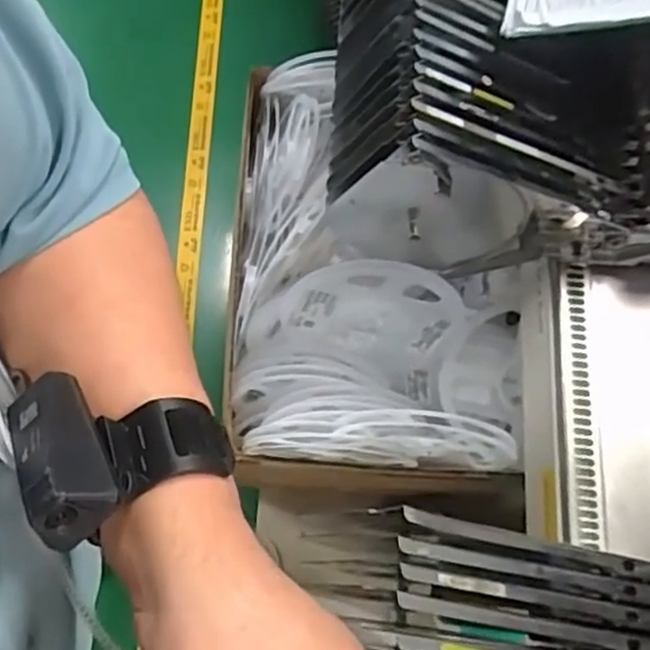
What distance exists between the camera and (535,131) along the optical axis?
24.12 inches

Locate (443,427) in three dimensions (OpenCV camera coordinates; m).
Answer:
(0.098, 0.090, 0.683)

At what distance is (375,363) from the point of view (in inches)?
30.49

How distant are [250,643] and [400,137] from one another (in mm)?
412

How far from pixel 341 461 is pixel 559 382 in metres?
0.224

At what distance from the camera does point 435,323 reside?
728 millimetres

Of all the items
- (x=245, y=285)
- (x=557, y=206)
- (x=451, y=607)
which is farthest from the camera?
(x=245, y=285)

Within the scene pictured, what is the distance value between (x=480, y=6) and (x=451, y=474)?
0.470 metres

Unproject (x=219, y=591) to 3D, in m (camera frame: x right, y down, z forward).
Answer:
(-0.040, 0.093, 0.253)

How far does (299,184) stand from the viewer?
33.62 inches

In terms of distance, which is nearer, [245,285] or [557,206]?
[557,206]

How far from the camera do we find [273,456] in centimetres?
75.6

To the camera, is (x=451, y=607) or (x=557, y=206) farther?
(x=557, y=206)

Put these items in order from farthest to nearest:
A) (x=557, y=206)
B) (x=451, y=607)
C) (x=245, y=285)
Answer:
(x=245, y=285) > (x=557, y=206) > (x=451, y=607)

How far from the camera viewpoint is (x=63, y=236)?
31.4cm

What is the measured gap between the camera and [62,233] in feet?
1.030

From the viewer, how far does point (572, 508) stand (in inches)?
25.96

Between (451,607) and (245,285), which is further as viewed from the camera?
(245,285)

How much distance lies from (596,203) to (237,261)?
1.287 feet

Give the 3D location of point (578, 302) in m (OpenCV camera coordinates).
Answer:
(0.216, -0.025, 0.688)

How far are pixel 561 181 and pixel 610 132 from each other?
0.089m

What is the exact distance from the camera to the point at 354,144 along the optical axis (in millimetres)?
617

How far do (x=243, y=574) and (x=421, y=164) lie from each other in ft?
1.278
